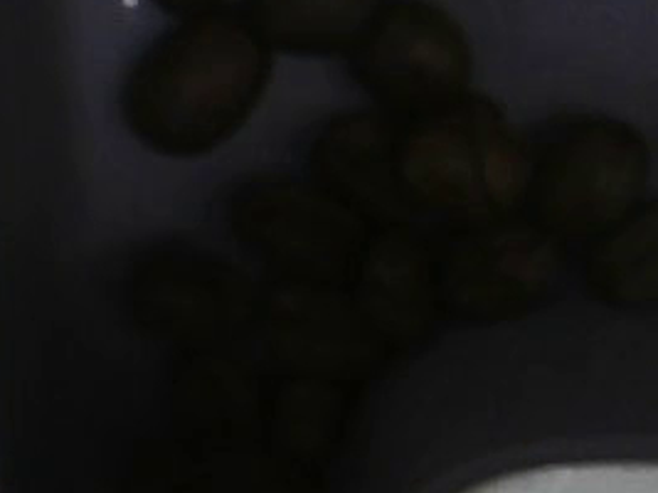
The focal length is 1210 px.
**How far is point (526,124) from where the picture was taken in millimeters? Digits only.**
100

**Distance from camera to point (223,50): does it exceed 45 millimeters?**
yes

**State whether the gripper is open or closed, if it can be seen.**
Can't tell; no gripper is clearly visible

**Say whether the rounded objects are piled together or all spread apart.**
Most of them are piled or clustered together.

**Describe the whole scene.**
The photo is very dark and blurry. Many rounded, dark brownish objects are clustered together on a dim grey-purple surface, some with a faint reddish tint. Part of a pale, curved object shows at the bottom right corner.

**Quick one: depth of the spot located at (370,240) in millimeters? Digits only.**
103

